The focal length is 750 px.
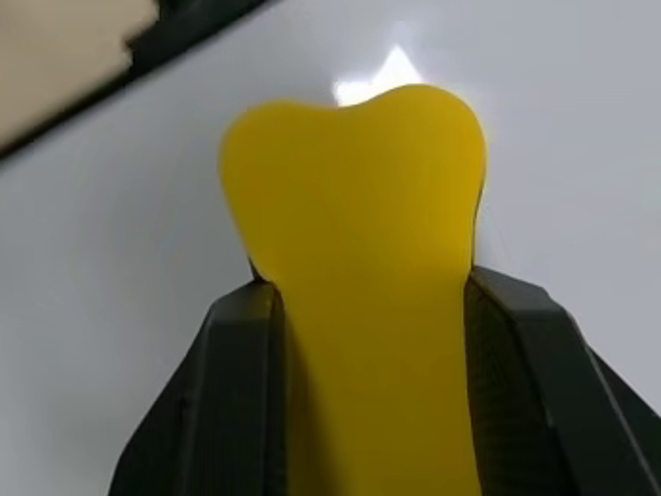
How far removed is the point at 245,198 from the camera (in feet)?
0.34

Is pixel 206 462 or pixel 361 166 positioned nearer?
pixel 206 462

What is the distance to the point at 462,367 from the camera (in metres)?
0.10

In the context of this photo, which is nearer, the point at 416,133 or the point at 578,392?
the point at 578,392

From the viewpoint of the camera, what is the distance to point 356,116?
0.354 ft

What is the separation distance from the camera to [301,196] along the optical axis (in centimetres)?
10.2

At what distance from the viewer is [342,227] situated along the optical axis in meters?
0.10

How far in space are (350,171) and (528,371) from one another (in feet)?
0.14

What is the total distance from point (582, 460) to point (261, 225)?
5.2 cm

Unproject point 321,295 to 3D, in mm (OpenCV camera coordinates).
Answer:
(-1, 6, 98)

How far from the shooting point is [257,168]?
0.343 ft

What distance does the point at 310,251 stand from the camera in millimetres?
100

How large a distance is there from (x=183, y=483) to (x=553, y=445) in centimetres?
3.3

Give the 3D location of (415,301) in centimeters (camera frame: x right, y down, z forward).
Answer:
(1.1, 0.7, 9.8)

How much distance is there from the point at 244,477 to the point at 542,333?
0.110 ft

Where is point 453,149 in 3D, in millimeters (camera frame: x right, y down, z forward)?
(18, -14, 108)

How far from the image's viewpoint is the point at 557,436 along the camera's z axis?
6.7cm

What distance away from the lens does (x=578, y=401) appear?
2.77 inches

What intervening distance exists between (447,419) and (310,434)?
17 mm

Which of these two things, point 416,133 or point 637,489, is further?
point 416,133
